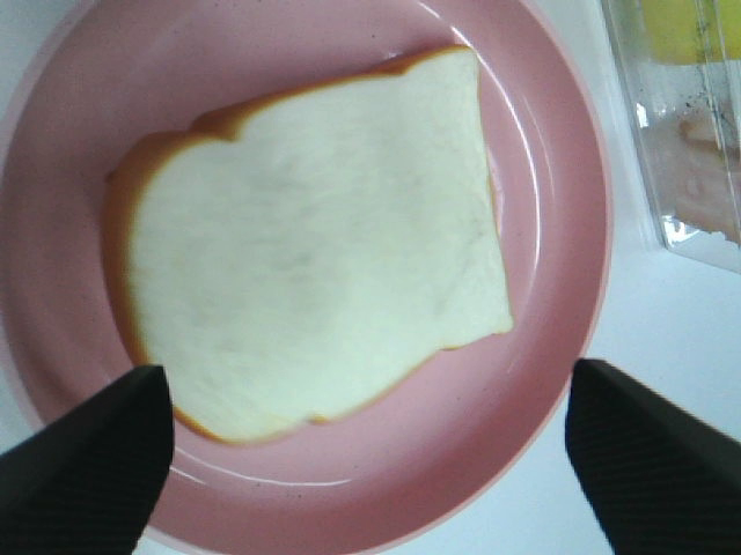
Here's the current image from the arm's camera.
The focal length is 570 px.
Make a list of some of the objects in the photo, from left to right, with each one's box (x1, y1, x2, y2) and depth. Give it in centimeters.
pink plate: [0, 0, 610, 555], 16.5 cm
white bread slice: [103, 46, 513, 443], 17.4 cm
clear plastic container: [602, 0, 741, 273], 23.2 cm

